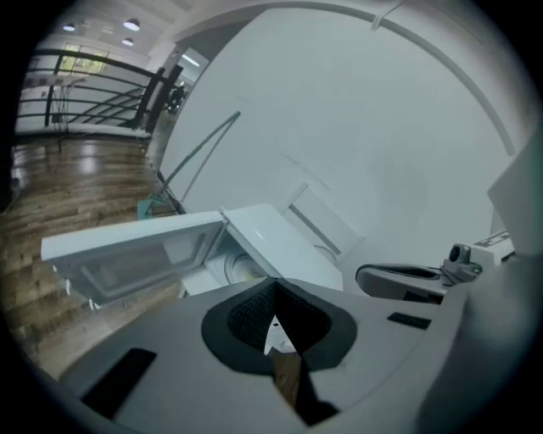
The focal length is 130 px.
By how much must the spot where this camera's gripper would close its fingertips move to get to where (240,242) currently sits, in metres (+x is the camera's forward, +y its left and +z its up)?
(0.195, 0.087, -0.012)

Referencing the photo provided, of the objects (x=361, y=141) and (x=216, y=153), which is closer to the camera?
(x=361, y=141)

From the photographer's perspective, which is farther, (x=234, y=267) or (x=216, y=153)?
(x=216, y=153)

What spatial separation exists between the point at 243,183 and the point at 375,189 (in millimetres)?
622

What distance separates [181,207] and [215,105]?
2.690 feet

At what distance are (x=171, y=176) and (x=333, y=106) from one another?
970 millimetres

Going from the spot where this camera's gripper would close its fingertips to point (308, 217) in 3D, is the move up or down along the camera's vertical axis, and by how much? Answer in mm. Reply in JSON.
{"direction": "up", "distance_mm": 48}

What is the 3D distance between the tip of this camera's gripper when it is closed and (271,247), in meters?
0.219

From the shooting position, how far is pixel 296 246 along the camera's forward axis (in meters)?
0.418

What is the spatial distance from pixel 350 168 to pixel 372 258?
411 millimetres

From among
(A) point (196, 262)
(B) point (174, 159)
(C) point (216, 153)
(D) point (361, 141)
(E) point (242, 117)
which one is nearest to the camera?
(A) point (196, 262)

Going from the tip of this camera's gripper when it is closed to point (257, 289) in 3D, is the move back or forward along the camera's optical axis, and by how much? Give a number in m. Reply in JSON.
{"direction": "back", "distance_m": 0.025}

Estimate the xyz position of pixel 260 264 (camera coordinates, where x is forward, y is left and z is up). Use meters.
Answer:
(0.293, 0.029, -0.114)

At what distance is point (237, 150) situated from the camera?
2.137ft

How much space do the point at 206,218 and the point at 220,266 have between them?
0.230 m

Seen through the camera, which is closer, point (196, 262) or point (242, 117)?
point (196, 262)

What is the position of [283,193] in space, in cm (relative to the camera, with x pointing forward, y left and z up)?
(59.1, -5.1, 10.6)

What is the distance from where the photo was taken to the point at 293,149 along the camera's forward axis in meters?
0.538

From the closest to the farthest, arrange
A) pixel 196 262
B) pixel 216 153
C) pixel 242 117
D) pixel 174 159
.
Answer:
pixel 196 262 → pixel 242 117 → pixel 216 153 → pixel 174 159

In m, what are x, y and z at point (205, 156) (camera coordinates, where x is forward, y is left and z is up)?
(0.748, 0.445, 0.398)

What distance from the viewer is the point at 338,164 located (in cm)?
47.9

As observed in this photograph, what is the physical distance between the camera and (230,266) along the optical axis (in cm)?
43.0

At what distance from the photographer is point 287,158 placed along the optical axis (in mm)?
558

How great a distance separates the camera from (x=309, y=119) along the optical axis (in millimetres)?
486

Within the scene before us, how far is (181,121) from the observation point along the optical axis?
2.654 ft

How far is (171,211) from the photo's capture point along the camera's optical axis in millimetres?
932

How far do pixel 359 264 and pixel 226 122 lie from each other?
100.8 centimetres
